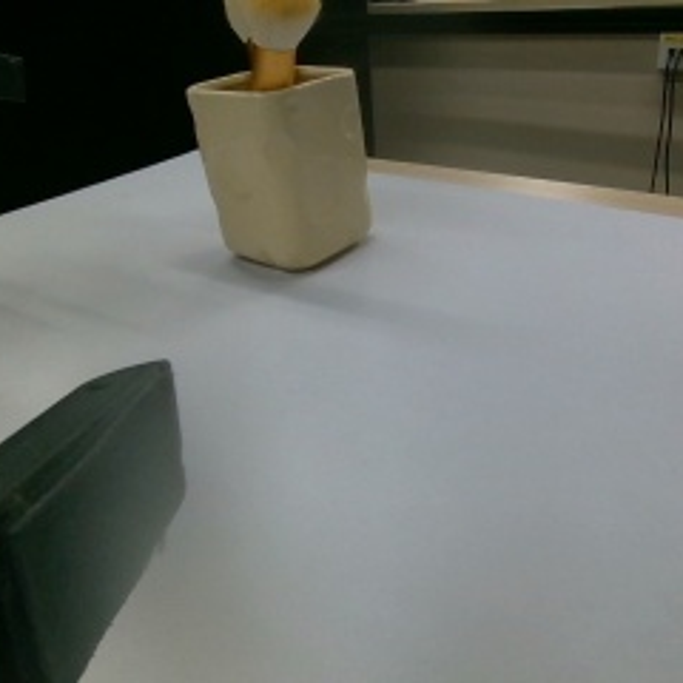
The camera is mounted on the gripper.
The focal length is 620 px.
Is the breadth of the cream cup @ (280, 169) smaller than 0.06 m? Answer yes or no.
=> No
